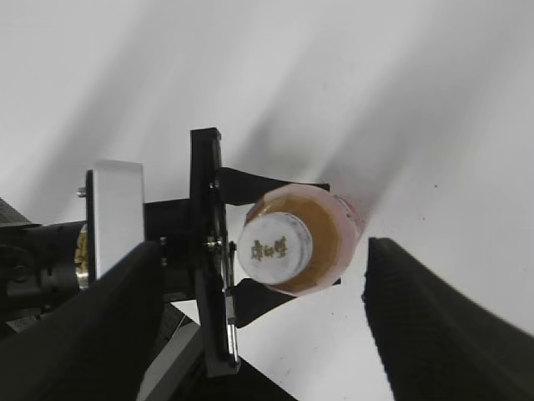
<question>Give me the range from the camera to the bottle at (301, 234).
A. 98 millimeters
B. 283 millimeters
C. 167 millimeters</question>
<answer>C. 167 millimeters</answer>
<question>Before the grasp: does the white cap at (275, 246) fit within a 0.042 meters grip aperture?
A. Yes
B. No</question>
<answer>A. Yes</answer>
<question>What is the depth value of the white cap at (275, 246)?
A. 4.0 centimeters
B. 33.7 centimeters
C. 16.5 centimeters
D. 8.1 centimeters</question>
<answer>C. 16.5 centimeters</answer>
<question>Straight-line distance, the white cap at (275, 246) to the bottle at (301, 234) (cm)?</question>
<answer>1.2 centimeters</answer>
